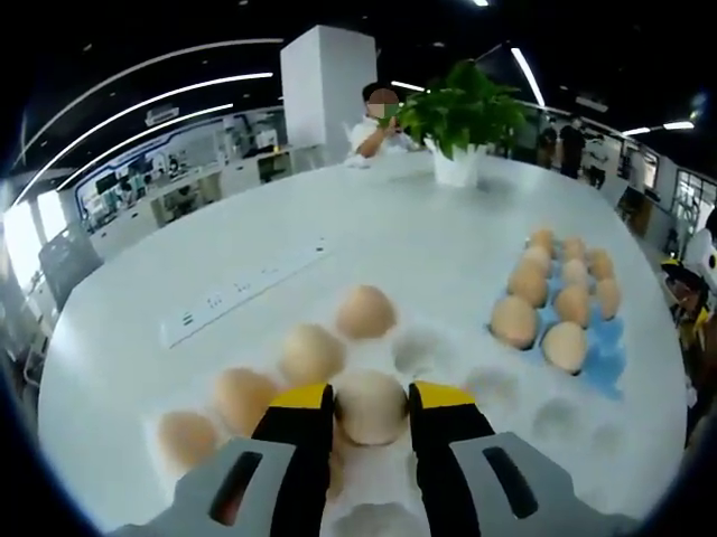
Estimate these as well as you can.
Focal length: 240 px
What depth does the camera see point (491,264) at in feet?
0.9
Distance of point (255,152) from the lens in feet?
7.7
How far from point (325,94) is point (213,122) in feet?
11.7
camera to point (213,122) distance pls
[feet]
12.6
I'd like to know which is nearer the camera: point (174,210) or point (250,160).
point (250,160)
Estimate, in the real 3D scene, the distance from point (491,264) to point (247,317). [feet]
1.0
